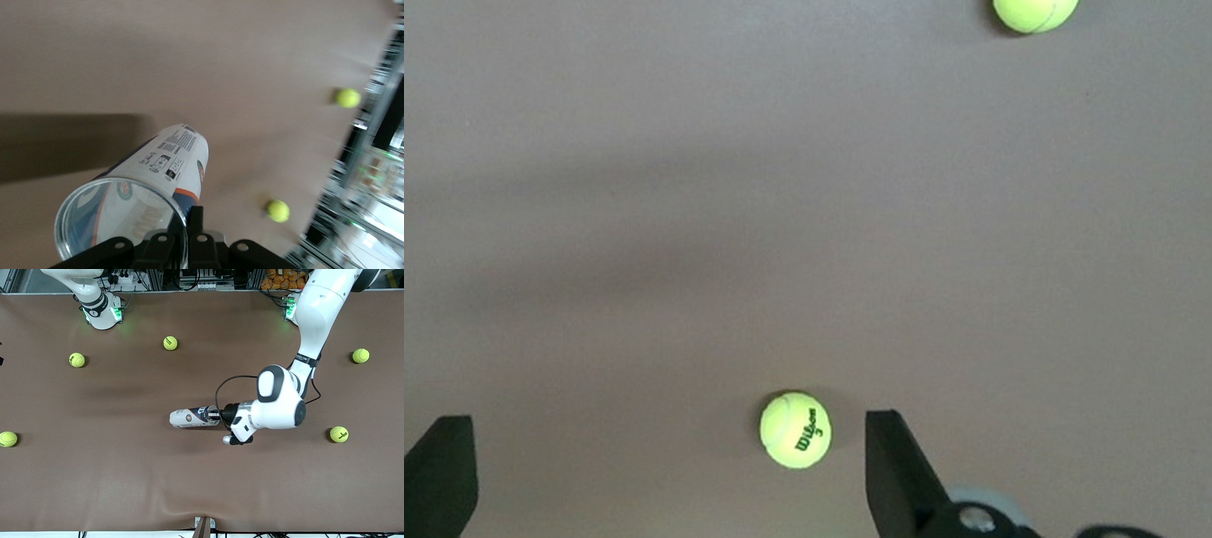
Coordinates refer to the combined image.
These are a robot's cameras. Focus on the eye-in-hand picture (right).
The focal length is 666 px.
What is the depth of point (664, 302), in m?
0.659
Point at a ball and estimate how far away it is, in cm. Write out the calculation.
Position in the image: (795, 429)
Edge pixels: (768, 404), (822, 456)
Span in pixels = √((822 − 768)² + (456 − 404)²) = 75 px
Real span ≈ 6.9 cm
Distance from the camera = focal length × real span ÷ span in pixels = 666 × 6.9 ÷ 75 = 61.3 cm
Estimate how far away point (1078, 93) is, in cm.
60.4
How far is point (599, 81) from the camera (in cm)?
61.9
